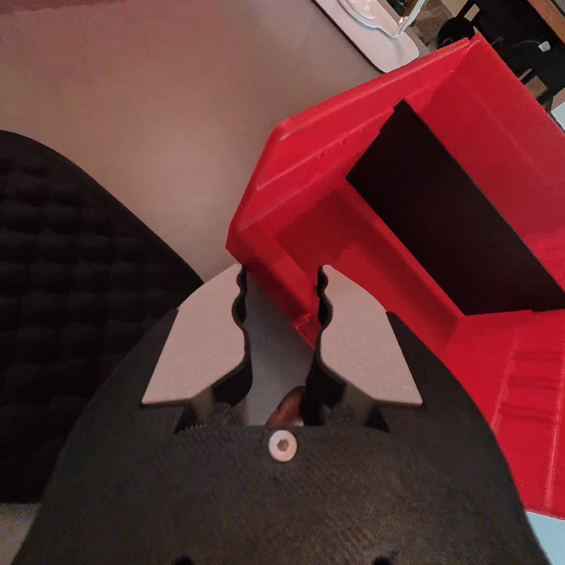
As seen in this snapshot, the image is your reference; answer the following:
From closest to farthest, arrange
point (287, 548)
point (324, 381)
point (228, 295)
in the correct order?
point (287, 548) → point (324, 381) → point (228, 295)

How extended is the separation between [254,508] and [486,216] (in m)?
0.221

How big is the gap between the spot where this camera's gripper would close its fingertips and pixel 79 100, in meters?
0.187

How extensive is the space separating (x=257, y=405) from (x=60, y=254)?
0.448 ft

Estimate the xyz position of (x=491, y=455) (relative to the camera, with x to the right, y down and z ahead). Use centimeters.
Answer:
(4.6, 3.8, 5.2)

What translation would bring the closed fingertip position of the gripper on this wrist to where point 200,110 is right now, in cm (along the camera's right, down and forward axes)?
(-7.0, -13.9, 5.9)

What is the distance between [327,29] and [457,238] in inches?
13.59

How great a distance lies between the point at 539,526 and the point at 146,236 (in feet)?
1.278

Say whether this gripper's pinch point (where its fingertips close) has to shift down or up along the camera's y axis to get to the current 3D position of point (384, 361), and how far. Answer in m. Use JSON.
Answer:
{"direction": "down", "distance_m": 0.033}

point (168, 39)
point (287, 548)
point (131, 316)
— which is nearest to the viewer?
point (287, 548)

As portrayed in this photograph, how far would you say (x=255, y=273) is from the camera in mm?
139

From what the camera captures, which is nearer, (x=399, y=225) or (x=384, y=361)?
(x=384, y=361)

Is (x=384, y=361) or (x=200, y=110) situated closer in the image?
(x=384, y=361)

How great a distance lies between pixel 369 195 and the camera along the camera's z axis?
0.222m

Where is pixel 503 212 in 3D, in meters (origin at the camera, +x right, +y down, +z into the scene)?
(0.254, -0.081, 0.272)

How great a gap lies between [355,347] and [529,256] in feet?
0.612

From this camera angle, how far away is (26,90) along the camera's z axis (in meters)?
0.155

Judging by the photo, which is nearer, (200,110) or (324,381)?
(324,381)

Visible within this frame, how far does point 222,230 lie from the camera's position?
0.178 m

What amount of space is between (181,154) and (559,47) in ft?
5.601

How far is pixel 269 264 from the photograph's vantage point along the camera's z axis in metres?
0.126

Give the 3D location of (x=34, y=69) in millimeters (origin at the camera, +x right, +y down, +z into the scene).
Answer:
(-168, -144, 161)

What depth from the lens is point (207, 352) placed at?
0.246ft

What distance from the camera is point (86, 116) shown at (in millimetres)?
165

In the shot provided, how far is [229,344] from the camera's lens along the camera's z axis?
7.8cm

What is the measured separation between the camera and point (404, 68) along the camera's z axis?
5.53 inches

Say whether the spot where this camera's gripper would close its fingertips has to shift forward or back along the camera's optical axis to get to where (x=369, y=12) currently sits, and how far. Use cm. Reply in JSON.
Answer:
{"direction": "forward", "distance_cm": 22.2}
